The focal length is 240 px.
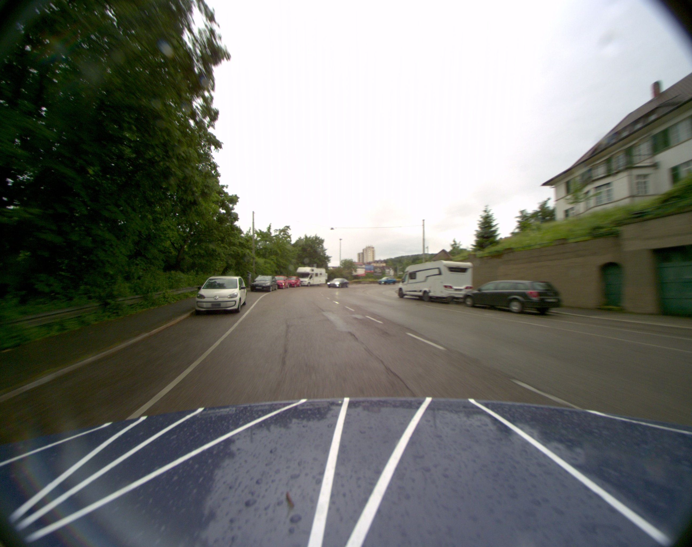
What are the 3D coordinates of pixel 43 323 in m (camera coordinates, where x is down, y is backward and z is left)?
(1.14, -5.89, 7.35)

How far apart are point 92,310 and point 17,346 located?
198 cm

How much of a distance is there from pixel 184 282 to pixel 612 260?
71.7 feet

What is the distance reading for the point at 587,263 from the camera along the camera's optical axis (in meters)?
12.4

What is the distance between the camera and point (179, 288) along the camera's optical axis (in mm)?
12997

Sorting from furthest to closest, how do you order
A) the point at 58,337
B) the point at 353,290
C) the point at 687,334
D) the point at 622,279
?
the point at 353,290
the point at 622,279
the point at 687,334
the point at 58,337

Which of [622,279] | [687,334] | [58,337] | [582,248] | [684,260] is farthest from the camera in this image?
[582,248]

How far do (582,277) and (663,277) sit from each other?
8.97ft

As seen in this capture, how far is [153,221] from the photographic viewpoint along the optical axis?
14.2 meters

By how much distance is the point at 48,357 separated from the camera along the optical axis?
4838 mm

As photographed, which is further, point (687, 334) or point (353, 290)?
point (353, 290)

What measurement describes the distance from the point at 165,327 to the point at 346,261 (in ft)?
182

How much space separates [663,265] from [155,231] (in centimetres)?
2577

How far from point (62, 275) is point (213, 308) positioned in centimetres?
463

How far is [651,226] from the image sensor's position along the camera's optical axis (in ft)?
33.0

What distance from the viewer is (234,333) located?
7.13 metres

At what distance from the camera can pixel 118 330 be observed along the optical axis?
688 cm

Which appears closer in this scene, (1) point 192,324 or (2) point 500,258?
(1) point 192,324

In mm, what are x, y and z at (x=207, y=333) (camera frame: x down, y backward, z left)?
(1683, -7176, 4144)

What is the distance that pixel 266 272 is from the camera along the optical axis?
1216 inches

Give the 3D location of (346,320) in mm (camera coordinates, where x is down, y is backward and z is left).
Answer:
(1619, -8923, 49)

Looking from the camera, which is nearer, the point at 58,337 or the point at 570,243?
the point at 58,337

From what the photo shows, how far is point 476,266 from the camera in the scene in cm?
1880
